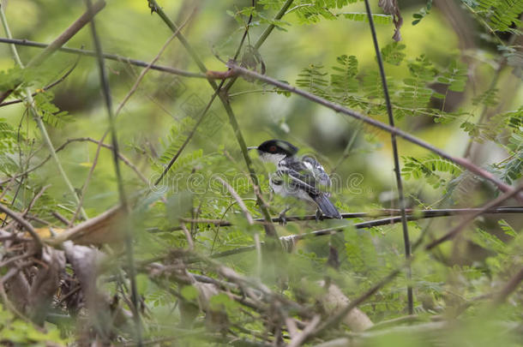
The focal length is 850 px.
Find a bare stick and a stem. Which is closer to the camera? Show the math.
Bare stick: pixel (371, 214), depth ≈ 97.4 cm
Stem: pixel (376, 123), depth ≈ 79.9 cm
Compare the depths: 79.9 < 97.4
Closer to the camera: stem
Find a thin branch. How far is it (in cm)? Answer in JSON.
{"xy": [189, 134], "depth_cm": 94.8}
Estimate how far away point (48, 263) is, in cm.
80.7
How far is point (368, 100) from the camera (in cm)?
106.5
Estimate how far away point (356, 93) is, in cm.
107.4
